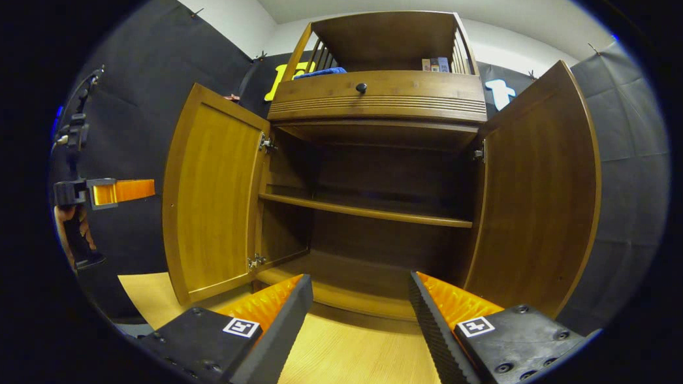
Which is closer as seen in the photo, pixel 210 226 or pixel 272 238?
pixel 210 226

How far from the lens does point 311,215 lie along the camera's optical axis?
882 mm

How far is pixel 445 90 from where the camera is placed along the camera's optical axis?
1.236ft

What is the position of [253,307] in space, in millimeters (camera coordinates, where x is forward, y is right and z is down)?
(95, -52, 75)

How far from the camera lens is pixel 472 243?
356 mm

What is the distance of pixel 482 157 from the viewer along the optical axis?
34.0 centimetres

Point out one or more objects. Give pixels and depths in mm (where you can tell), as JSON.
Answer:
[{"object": "cabinet", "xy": [378, 157], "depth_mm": 813}, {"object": "pale floor", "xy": [358, 367]}]

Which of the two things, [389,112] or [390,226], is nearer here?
[389,112]

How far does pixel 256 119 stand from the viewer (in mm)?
496

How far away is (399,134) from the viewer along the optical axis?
1.702 ft

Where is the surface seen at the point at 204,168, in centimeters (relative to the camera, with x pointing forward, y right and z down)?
(38.4, -30.0, -5.4)

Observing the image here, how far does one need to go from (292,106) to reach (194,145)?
29.2 cm

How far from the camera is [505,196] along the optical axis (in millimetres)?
248

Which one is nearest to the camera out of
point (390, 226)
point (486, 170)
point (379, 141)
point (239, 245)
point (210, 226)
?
point (486, 170)

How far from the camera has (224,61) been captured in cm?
88.3

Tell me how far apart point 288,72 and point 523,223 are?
757 mm

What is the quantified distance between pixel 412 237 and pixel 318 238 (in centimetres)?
40.2

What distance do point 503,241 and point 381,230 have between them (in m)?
0.589
